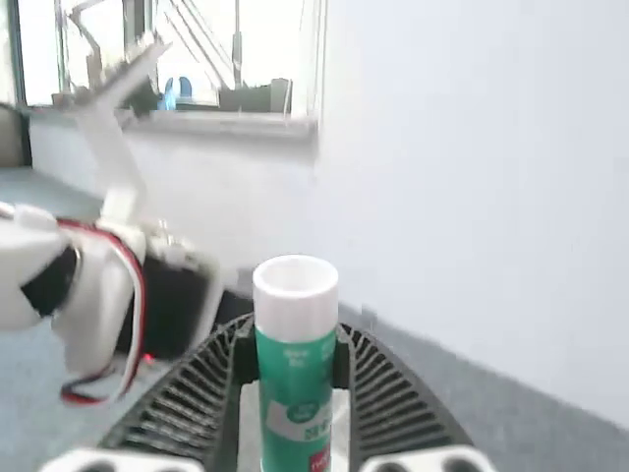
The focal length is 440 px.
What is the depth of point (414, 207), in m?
0.574
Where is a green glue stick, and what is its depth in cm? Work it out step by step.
Pixel: (294, 343)
Opposite edges: (257, 363), (333, 363)
Span in the image = 333 - 257 = 76 px
Physical span ~ 1.9 cm
Depth = focal length * physical span / span in the image = 440 * 1.9 / 76 = 11.0 cm
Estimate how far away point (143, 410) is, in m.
0.085
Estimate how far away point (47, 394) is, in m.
0.394
